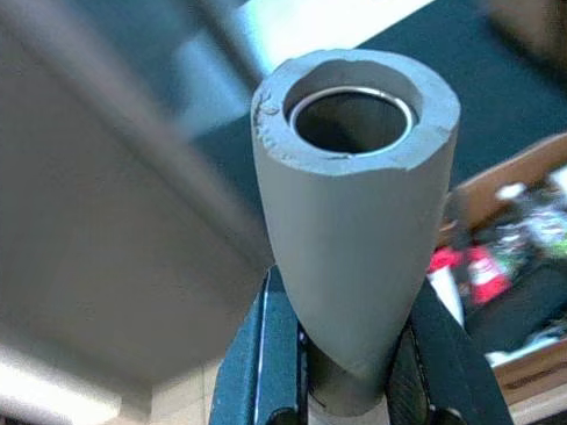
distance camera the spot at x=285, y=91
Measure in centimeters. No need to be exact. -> approx. 7 cm
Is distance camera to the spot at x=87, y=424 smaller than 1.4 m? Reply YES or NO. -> YES
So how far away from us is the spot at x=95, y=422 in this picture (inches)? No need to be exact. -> approx. 41 in
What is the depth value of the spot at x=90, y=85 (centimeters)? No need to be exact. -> approx. 61 cm
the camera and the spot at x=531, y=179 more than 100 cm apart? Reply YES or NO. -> NO
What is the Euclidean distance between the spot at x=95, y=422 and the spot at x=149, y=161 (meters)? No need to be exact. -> approx. 0.67 m
